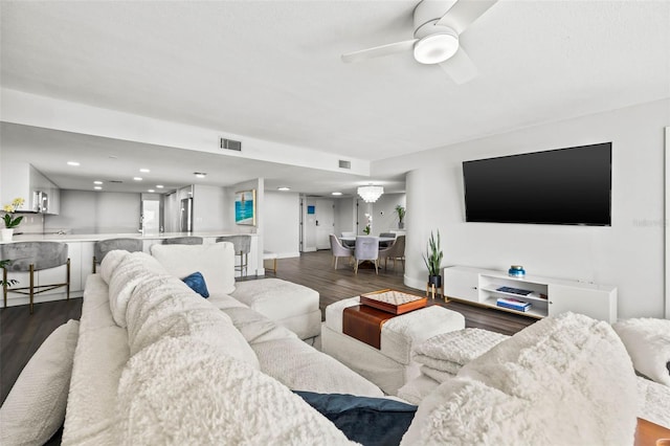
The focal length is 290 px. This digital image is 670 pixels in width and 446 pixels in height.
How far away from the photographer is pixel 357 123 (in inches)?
139

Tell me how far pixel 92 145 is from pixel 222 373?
4.18 m

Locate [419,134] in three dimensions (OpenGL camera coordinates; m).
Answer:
(1.15, 1.21, -4.02)

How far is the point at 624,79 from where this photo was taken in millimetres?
2459

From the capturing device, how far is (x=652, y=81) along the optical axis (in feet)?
8.18

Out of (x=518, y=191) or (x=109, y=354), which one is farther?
(x=518, y=191)

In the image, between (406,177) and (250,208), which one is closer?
(406,177)

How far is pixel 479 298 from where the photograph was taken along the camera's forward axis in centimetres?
381

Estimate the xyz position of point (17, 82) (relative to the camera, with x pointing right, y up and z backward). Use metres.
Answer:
(-2.68, 1.19, -2.48)

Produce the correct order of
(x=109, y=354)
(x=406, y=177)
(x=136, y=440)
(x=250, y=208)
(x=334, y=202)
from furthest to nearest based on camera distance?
1. (x=334, y=202)
2. (x=250, y=208)
3. (x=406, y=177)
4. (x=109, y=354)
5. (x=136, y=440)

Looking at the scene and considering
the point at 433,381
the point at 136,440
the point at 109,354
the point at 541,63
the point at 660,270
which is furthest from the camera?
the point at 660,270

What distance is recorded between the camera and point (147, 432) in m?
0.45

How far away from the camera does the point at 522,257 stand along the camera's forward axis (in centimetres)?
377

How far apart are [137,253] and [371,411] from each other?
6.09 feet

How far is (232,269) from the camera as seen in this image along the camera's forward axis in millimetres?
3092

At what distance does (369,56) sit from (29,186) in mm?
5822

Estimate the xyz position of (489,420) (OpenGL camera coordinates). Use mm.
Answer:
(191, -244, -364)

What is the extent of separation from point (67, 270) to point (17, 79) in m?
2.62

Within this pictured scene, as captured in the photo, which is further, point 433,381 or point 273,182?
point 273,182

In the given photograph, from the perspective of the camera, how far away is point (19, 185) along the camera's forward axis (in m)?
4.45

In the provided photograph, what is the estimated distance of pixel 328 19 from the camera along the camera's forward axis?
1738mm

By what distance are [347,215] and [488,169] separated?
7.38 meters

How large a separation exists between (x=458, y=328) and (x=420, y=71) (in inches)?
77.8
